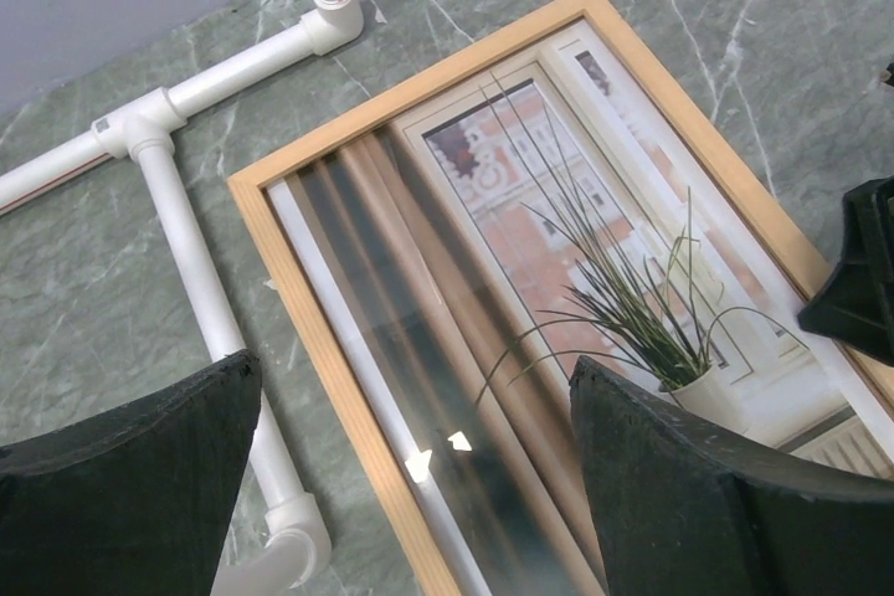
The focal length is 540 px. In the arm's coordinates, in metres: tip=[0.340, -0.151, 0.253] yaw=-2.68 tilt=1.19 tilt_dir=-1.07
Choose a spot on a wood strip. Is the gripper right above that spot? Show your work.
Wood strip: pixel (381, 465)
Spot straight below the gripper: (459, 426)
Gap right in the picture: about -0.054 m
Gap up in the picture: about -0.027 m
Picture right, in the arm's axes = (cos(yaw), sin(yaw)) = (cos(-2.68), sin(-2.68)) = (-0.895, -0.445)
Picture up, in the arm's axes = (-sin(yaw), cos(yaw)) = (0.445, -0.895)
Move = gap right * picture right + gap up * picture up = -0.054 * (-0.895, -0.445) + (-0.027) * (0.445, -0.895) = (0.036, 0.048) m
Goal = tip + move = (0.340, -0.151) + (0.036, 0.048) = (0.376, -0.103) m
Length of the move = sqrt(0.036^2 + 0.048^2) = 0.060 m
Lined up (within 0.02 m)? 0.060 >= 0.02, so no
